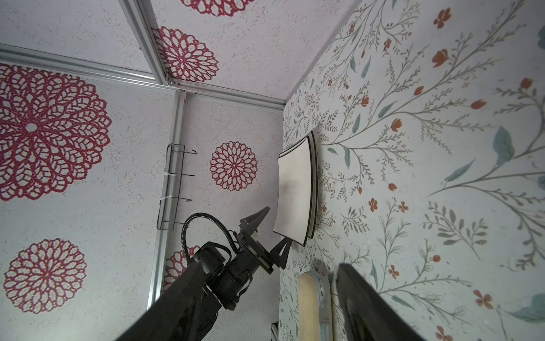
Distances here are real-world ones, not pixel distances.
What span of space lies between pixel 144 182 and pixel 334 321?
604 mm

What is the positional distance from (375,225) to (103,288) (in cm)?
70.9

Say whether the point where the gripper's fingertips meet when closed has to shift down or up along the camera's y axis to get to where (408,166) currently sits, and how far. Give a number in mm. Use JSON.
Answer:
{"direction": "up", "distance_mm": 50}

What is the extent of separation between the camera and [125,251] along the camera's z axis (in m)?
0.554

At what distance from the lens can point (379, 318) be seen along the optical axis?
0.199 ft

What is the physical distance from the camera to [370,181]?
280 millimetres

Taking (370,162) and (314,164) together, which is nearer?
(370,162)

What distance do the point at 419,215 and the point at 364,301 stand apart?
191 mm

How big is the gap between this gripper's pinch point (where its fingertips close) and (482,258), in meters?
0.189

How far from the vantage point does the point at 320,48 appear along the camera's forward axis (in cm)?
48.0

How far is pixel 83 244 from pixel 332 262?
0.661 metres

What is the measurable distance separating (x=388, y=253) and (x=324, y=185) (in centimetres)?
17.5

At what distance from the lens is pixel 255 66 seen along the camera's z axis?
569mm

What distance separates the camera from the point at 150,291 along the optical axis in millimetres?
546

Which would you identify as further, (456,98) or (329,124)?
(329,124)

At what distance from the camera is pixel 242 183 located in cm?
68.4

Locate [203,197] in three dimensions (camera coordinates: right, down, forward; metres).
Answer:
(-0.224, 0.098, 0.639)

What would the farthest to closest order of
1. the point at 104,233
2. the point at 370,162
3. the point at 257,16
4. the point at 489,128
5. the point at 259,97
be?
the point at 259,97 → the point at 104,233 → the point at 257,16 → the point at 370,162 → the point at 489,128

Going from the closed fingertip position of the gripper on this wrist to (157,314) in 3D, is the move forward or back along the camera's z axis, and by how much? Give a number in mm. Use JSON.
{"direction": "back", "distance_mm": 32}

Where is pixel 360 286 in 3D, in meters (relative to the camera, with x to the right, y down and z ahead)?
(0.035, 0.044, 0.074)

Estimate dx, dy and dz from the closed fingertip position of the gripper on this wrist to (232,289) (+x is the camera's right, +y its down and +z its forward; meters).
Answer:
(-0.082, 0.199, 0.318)

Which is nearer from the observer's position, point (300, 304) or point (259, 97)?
point (300, 304)

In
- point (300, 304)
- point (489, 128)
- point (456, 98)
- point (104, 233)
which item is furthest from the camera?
point (104, 233)

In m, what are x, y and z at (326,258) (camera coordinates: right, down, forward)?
(0.107, 0.167, 0.369)

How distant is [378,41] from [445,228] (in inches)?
9.97

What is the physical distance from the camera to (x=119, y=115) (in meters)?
0.602

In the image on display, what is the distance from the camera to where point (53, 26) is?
460 mm
